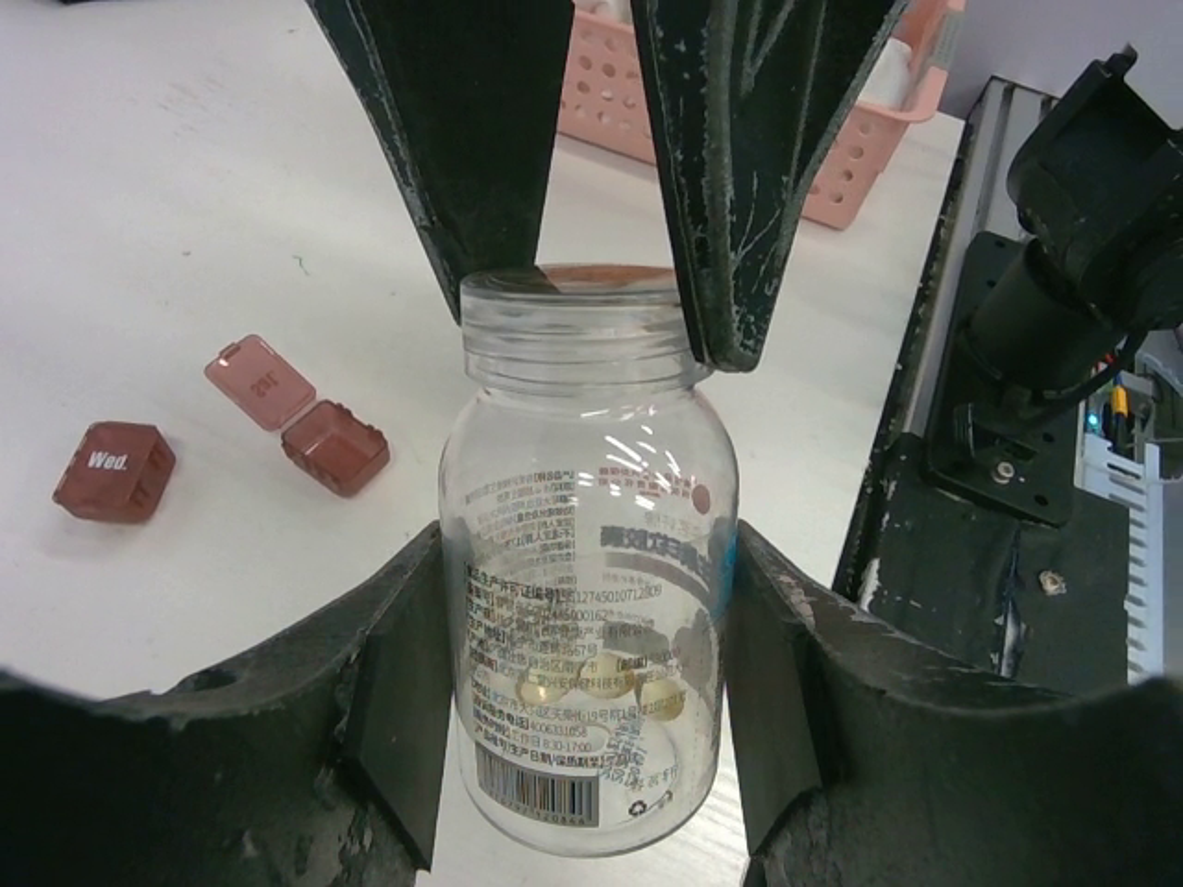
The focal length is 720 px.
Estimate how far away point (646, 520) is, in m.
0.103
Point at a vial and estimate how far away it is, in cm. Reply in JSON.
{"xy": [588, 485], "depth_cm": 10.1}
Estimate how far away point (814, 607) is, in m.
0.097
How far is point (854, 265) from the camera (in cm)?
43.0
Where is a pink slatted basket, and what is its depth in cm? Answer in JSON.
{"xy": [601, 111], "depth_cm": 44.1}
